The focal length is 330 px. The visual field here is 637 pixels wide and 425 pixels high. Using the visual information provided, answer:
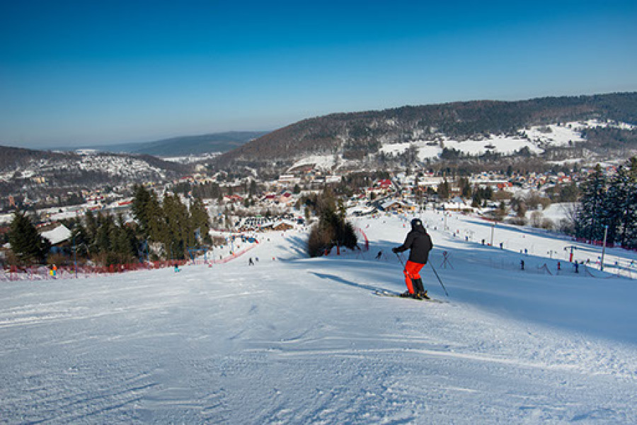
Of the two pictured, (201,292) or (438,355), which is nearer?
(438,355)

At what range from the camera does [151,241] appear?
105 feet

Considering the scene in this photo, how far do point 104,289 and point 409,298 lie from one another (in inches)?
324

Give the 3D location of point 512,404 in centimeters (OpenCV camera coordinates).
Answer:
(155, 153, 261)

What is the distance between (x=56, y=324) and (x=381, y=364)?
5.67 meters

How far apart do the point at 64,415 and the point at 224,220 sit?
7711 centimetres

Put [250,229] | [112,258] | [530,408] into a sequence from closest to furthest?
1. [530,408]
2. [112,258]
3. [250,229]

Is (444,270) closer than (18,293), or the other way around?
(18,293)

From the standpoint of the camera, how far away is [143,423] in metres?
2.48

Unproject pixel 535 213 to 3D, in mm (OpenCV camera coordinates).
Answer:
(39651, 194, 59594)

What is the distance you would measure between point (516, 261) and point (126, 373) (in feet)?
77.6

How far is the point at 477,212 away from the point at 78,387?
263ft

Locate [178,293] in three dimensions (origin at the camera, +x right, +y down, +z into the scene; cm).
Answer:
(-359, 207, 834)

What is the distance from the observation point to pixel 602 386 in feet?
9.54

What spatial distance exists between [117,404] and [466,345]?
3.70 metres

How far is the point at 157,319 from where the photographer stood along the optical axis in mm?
5746

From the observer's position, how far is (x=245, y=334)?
185 inches

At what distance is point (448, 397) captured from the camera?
107 inches

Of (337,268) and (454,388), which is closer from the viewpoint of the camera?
(454,388)

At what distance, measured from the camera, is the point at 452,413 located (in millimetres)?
2482

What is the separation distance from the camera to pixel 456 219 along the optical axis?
2028 inches

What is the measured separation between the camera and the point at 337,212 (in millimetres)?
32531

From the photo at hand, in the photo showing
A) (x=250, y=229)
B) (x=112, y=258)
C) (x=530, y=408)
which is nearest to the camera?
(x=530, y=408)
